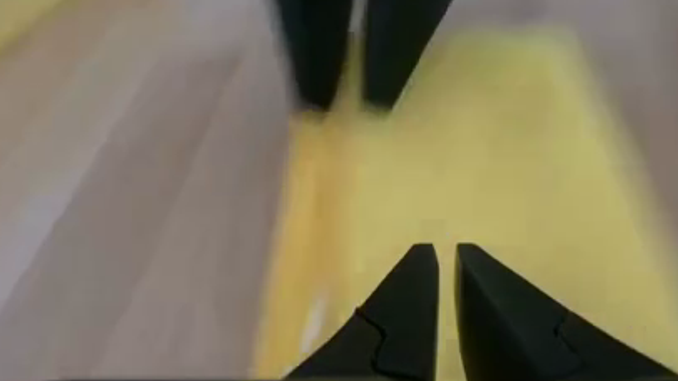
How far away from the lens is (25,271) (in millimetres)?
207

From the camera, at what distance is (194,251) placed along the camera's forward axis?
0.635ft

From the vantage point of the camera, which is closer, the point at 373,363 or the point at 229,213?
the point at 373,363

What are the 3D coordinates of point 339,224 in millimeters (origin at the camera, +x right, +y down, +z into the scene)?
(1, 11, 177)

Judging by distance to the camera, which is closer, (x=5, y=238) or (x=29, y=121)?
(x=5, y=238)

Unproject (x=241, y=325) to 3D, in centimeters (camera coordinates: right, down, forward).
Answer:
(-2.9, 4.1, 17.0)

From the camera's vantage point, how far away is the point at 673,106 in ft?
0.60

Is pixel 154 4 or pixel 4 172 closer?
pixel 4 172

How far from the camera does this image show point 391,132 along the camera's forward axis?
19.8cm

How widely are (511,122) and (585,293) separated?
6.8cm

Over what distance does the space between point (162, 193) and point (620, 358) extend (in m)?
0.19

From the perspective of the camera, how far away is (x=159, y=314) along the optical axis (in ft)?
0.59

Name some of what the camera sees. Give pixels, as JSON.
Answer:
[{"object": "slit", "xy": [446, 273]}]

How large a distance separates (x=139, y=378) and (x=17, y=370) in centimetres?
4.3

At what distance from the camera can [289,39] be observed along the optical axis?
16.1 cm

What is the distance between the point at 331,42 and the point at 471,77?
66mm

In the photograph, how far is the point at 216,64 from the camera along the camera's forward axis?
265mm

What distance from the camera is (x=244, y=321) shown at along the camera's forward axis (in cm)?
17.1
